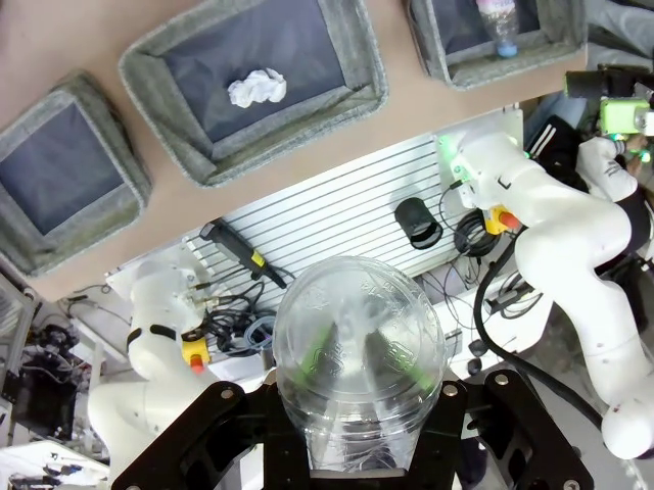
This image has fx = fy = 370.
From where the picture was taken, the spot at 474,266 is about 41.8 inches away.
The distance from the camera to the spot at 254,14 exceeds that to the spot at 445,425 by 12.1 inches.
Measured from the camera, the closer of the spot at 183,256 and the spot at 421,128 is the spot at 421,128.
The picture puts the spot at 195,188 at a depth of 21.6 inches.
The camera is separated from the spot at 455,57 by 19.4 inches.
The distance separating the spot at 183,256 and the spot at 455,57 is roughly 26.6 inches.
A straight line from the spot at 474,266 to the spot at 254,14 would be 36.1 inches long.
